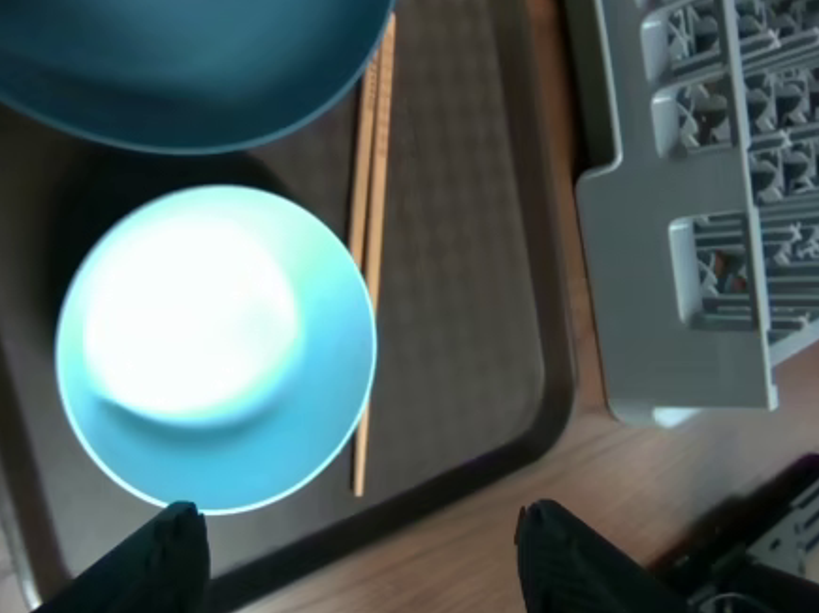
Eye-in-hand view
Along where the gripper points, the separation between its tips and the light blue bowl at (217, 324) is 162 millimetres.
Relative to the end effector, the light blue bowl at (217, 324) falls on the left.
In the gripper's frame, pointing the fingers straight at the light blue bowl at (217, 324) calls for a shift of 60 millimetres to the left and 45 millimetres down.
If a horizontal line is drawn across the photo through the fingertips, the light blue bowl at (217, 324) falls above it.
